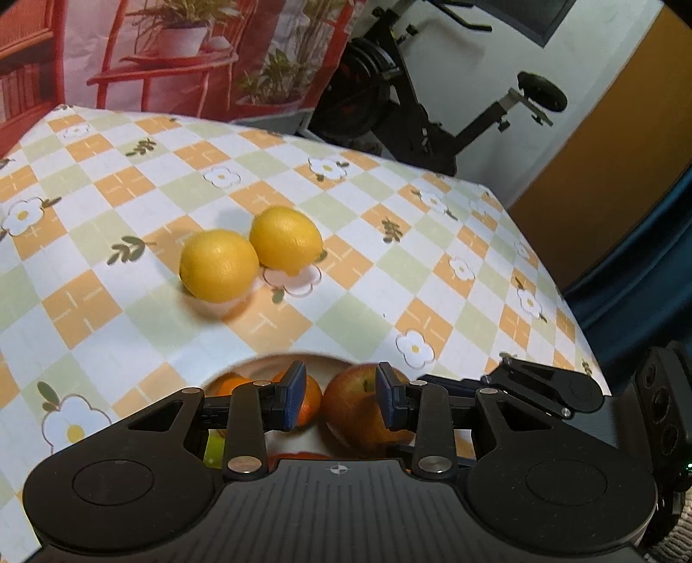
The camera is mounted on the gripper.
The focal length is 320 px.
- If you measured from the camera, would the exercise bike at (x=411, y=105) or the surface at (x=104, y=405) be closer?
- The surface at (x=104, y=405), by the look of it.
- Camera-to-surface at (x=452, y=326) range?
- The camera is 33.6 centimetres from the surface at (x=452, y=326).
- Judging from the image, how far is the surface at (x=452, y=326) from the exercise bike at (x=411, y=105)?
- It's about 109.9 centimetres.
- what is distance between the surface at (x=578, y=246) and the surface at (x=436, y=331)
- 77.1 centimetres
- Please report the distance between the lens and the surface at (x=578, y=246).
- The surface at (x=578, y=246) sits about 76.5 centimetres away.
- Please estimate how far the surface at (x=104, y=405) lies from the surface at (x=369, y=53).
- About 139.4 centimetres apart.
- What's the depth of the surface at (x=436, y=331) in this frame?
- About 32.4 centimetres from the camera.
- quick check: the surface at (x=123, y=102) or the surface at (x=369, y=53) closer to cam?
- Closer: the surface at (x=123, y=102)
